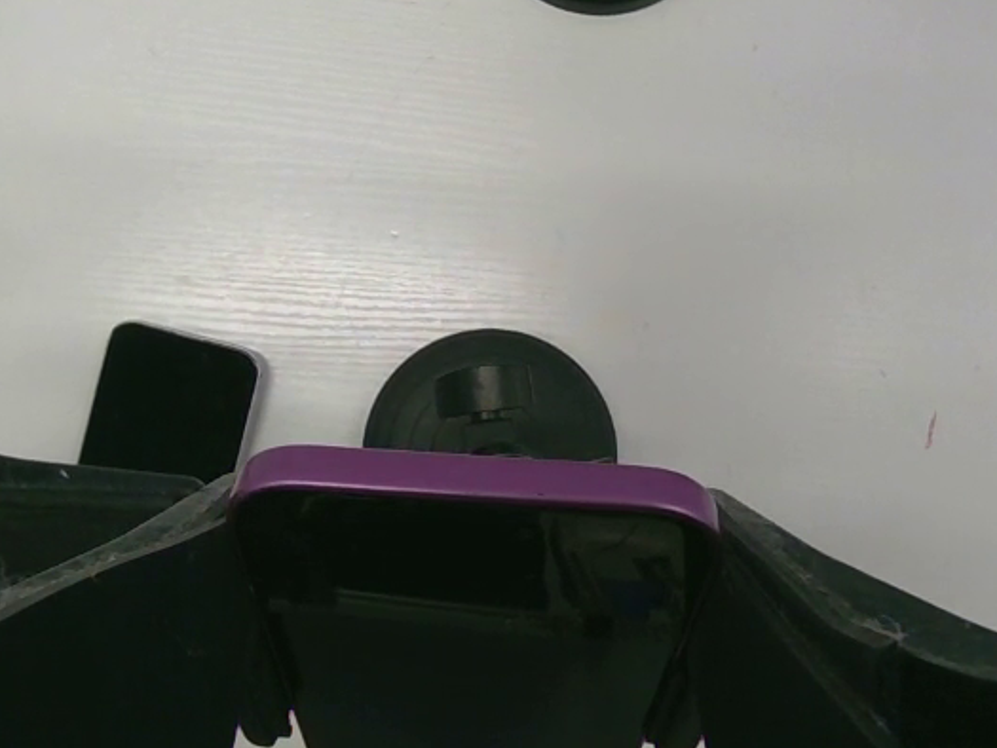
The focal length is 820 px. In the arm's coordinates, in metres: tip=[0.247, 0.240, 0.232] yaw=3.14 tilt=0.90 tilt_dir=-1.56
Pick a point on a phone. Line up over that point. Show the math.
Phone: at (477, 585)
Going straight down, the gripper lands at: (471, 497)
Error right in the image ≈ 0.002 m
Error up in the image ≈ -0.010 m
Image right, in the arm's axes = (cos(yaw), sin(yaw)) = (cos(3.14), sin(3.14)) = (-1.000, 0.002)
Image up, in the arm's axes = (-sin(yaw), cos(yaw)) = (-0.002, -1.000)
Move = error right × image right + error up × image up = 0.002 × (-1.000, 0.002) + (-0.010) × (-0.002, -1.000) = (-0.002, 0.010) m
Goal = tip + move = (0.247, 0.240) + (-0.002, 0.010) = (0.245, 0.250) m
Distance to move = √((-0.002)² + 0.010²) = 0.010 m
Already lined up (within 0.02 m)? 0.010 < 0.02, so yes
